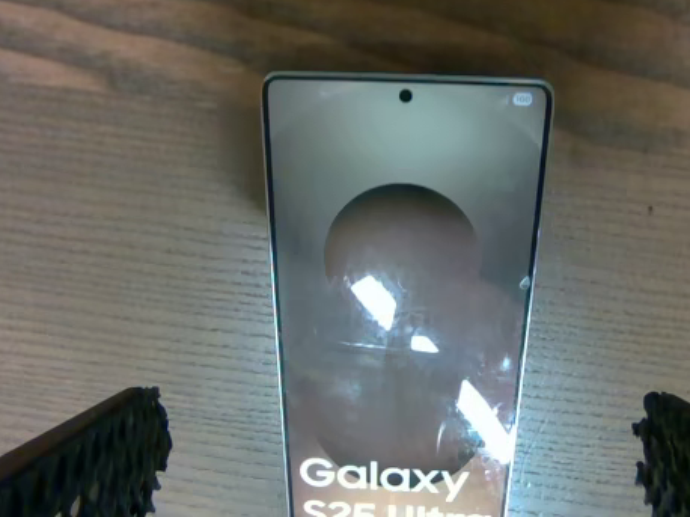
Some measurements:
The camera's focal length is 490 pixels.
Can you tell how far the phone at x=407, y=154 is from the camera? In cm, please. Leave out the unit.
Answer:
13.3
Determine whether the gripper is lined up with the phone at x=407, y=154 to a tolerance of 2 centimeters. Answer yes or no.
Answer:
No
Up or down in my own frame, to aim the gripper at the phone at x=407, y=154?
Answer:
up
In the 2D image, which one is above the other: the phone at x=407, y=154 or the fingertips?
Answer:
The phone at x=407, y=154
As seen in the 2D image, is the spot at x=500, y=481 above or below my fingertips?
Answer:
Below
